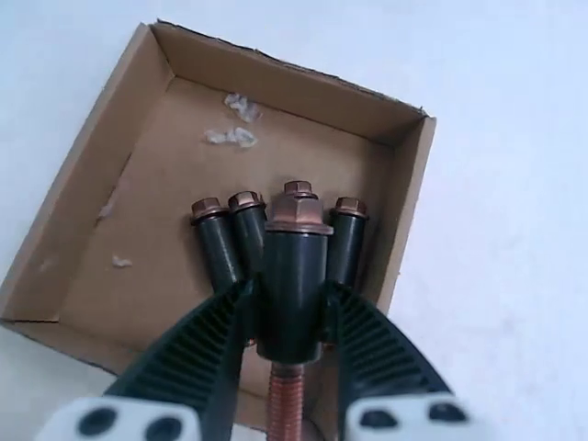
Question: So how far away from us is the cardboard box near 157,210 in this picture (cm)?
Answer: Roughly 22.3 centimeters.

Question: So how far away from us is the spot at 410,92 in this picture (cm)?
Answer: Roughly 24.9 centimeters.

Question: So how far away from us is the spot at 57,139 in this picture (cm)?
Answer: Roughly 23.6 centimeters.

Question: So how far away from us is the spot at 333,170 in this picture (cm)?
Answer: Roughly 23.0 centimeters.

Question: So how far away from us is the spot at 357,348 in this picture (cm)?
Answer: Roughly 9.6 centimeters.

